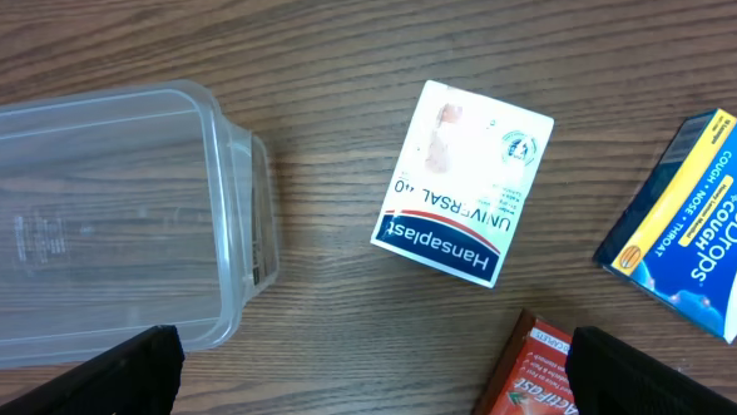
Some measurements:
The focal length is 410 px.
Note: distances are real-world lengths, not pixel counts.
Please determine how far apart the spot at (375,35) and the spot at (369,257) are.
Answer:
156 millimetres
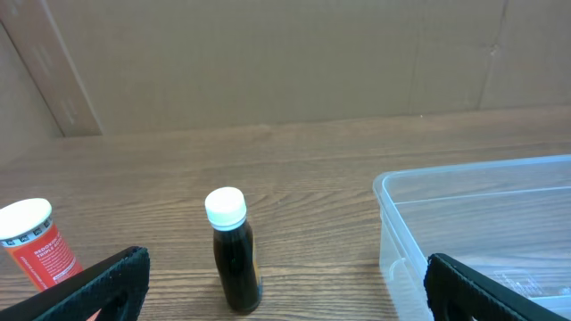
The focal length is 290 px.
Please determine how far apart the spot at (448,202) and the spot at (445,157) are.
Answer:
220 millimetres
